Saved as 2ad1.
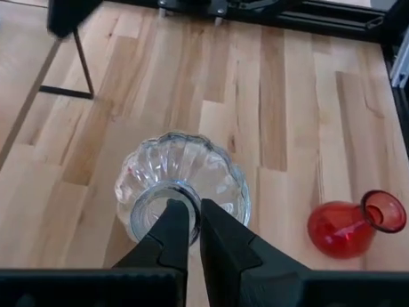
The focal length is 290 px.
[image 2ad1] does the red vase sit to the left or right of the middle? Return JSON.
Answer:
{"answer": "right"}
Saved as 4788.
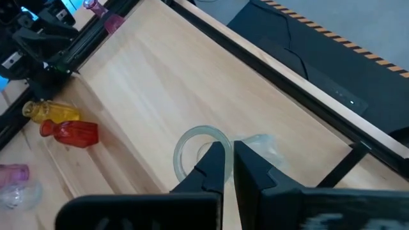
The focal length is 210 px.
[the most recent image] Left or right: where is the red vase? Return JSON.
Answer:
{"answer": "left"}
